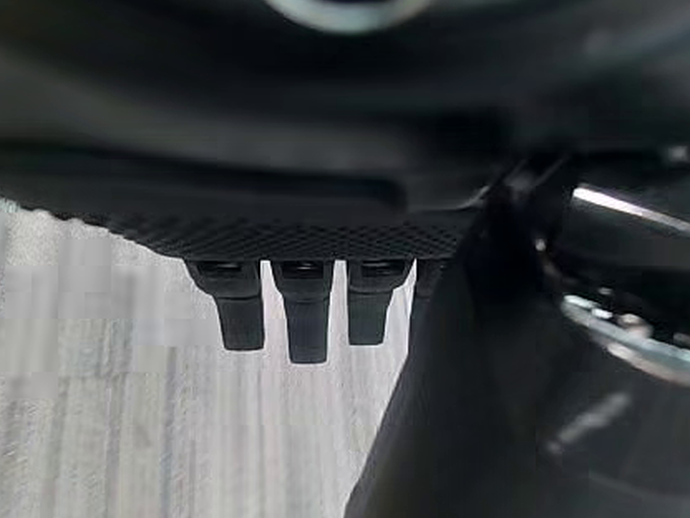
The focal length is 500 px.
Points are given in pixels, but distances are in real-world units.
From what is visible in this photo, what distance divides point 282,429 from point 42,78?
1.984 ft

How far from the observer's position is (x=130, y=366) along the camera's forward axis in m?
0.636

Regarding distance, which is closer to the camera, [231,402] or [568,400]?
[568,400]

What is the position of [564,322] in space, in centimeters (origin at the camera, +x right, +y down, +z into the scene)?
(2.7, 0.8, 6.1)

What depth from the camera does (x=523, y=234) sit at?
67 mm

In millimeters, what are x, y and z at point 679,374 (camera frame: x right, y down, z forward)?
(37, 13, 55)

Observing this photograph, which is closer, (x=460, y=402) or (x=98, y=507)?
(x=460, y=402)

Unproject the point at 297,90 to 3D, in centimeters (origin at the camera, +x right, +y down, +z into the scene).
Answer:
(-0.5, -1.8, 5.7)

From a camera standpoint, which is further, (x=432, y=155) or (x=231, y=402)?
(x=231, y=402)

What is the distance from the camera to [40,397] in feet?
1.992

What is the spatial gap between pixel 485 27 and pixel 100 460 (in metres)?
0.661

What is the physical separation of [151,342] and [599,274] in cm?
66.1

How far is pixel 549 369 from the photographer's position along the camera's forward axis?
62 millimetres

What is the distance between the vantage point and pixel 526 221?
67 mm

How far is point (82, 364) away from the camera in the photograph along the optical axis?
0.631m

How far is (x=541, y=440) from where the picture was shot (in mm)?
60

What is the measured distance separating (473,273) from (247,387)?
1.978ft

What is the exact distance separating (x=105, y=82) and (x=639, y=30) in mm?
55

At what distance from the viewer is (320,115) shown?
0.059 metres

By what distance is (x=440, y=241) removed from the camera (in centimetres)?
8.6

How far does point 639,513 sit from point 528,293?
3.0 centimetres
